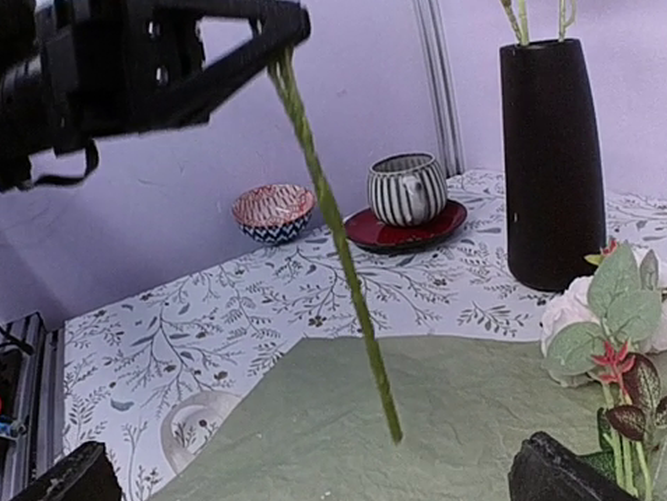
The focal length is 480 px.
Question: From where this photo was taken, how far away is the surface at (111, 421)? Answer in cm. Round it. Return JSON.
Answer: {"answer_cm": 34}

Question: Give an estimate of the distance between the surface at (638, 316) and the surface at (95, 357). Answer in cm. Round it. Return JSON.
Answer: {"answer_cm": 47}

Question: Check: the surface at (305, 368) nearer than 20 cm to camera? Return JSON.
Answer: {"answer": false}

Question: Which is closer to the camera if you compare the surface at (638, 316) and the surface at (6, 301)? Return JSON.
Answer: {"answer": "surface at (638, 316)"}

